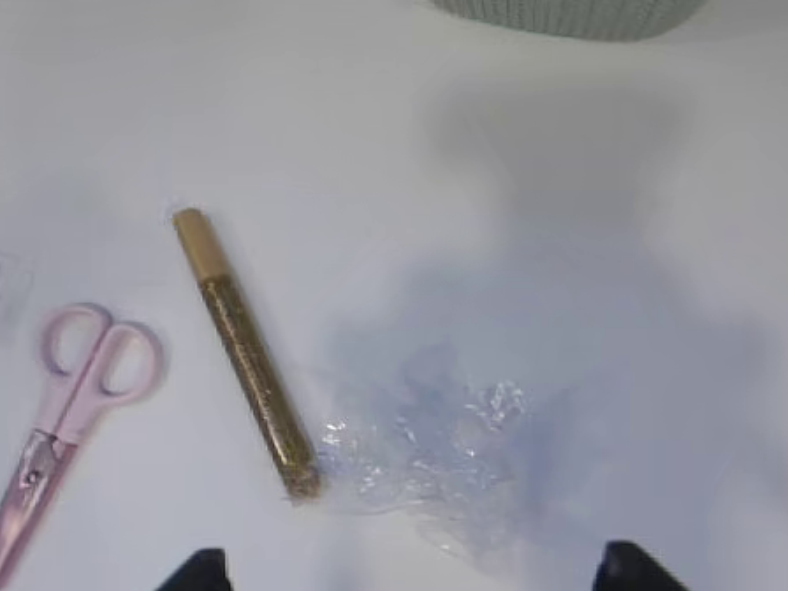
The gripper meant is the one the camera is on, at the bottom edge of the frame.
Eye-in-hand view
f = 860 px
Give the horizontal offset in the image from the fingertips to the gold glue pen at pixel <277, 417>. Report lengths in cm.
Left by 5 cm
How far must I push the gripper forward so the fingertips line up with the gold glue pen at pixel <277, 417> (cm)?
Around 20 cm
